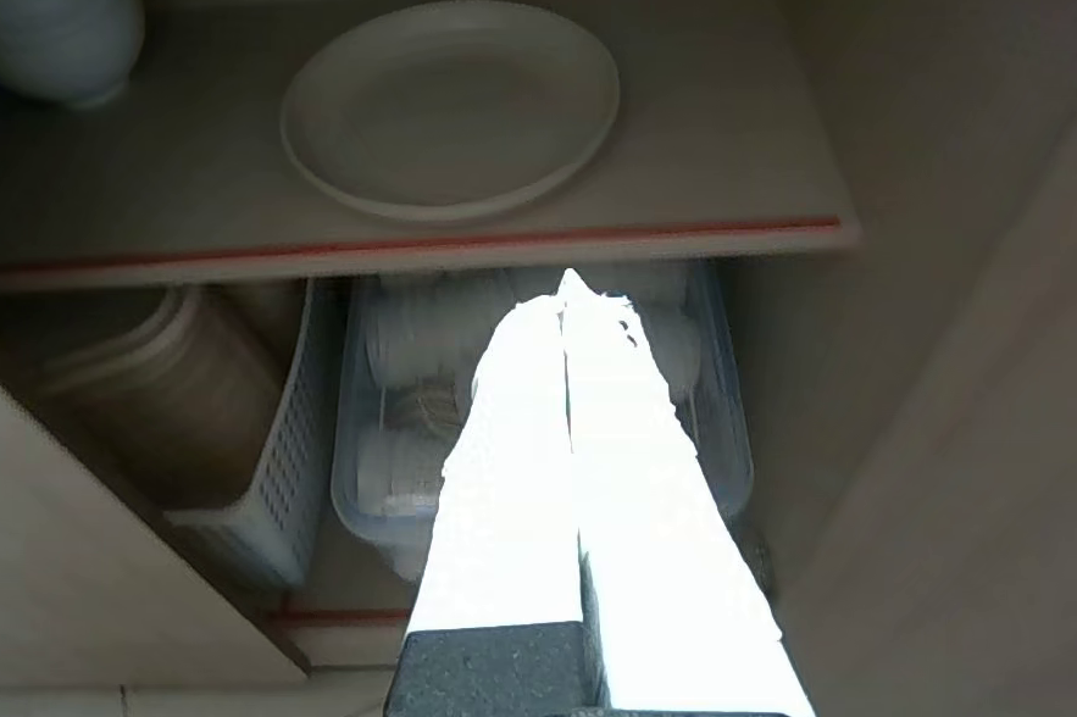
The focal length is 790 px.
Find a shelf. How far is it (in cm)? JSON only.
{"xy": [397, 244], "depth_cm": 42.9}
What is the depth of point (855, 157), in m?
0.407
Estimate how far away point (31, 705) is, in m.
0.789
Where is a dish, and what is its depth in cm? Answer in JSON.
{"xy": [451, 106], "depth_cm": 49.4}
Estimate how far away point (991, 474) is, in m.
0.302
